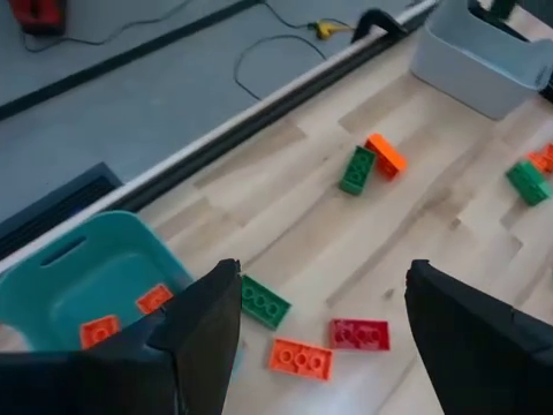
Q1. Please tell me the depth of the small red block located at [355, 334] as seen from the camera.
A1. 40.4 cm

Q2. How far away from the viewer does the green block located at [263, 304] sit?
A2. 40.2 cm

Q3. how long is the small red block located at [355, 334] actually, not in the image
A3. 6.6 cm

Q4. Not the pixel distance, the real one: how far is the teal bin located at [78, 283] from the green block located at [263, 304]?
A4. 20.0 cm

Q5. What would you say the width of the small red block located at [355, 334] is?
A5. 3.2 cm

